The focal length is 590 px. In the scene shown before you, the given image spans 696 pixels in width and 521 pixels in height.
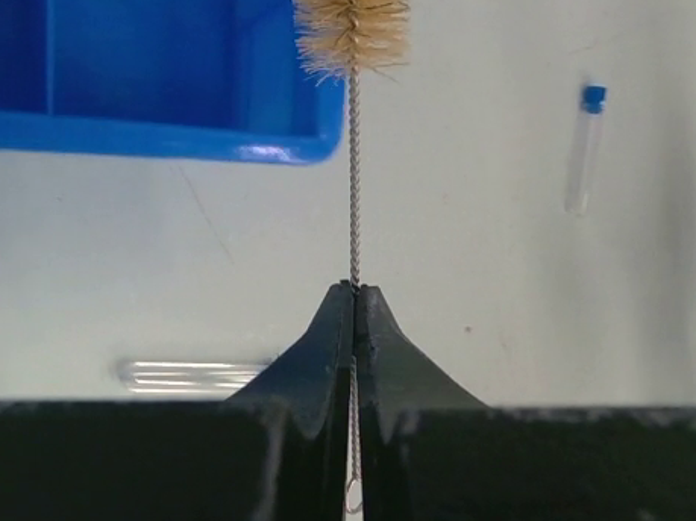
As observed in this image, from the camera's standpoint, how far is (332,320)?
118mm

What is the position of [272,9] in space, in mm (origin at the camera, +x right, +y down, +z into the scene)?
(-30, -99, 229)

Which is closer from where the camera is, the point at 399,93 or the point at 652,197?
the point at 399,93

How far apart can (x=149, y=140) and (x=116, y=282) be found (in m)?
0.103

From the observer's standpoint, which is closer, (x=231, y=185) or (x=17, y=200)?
(x=17, y=200)

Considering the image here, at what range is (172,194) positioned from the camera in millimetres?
265

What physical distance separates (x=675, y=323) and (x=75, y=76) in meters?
0.478

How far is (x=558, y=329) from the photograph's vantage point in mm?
414

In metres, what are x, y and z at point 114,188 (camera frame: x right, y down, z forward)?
(-0.099, -0.031, 0.252)

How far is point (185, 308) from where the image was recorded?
277mm

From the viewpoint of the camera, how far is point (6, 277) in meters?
0.238

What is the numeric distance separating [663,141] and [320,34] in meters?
0.411

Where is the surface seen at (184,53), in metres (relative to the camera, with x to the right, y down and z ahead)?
(-0.071, -0.090, 0.253)

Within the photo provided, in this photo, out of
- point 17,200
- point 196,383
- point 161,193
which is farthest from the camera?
point 196,383

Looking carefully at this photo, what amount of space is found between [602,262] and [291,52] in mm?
307

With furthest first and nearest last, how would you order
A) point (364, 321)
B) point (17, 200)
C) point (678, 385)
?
point (678, 385), point (17, 200), point (364, 321)

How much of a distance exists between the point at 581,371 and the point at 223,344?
0.909ft

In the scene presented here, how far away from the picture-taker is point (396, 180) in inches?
12.78

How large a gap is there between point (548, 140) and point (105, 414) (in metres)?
0.383

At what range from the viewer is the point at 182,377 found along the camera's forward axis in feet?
0.925

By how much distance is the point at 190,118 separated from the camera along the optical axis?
0.258 meters

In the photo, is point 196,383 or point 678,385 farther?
point 678,385

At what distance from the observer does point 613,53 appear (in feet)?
1.308
